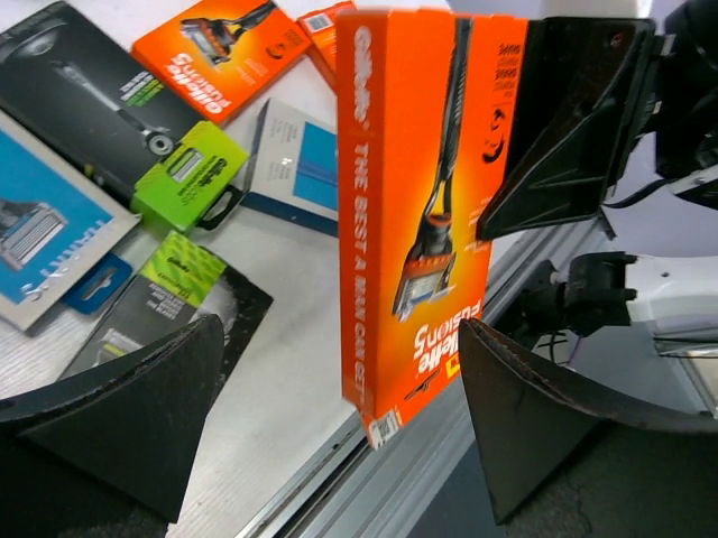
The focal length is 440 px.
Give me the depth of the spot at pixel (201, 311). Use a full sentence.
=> The camera is separated from the spot at pixel (201, 311) by 334 mm.
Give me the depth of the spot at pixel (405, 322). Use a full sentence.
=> The camera is separated from the spot at pixel (405, 322) by 204 mm.
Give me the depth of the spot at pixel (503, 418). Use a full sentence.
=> The camera is separated from the spot at pixel (503, 418) by 105 mm.
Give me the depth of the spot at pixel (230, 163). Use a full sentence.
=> The camera is separated from the spot at pixel (230, 163) by 381 mm.
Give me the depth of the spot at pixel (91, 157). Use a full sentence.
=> The camera is separated from the spot at pixel (91, 157) by 322 mm.
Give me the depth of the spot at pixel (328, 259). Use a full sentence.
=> The camera is separated from the spot at pixel (328, 259) by 471 mm.
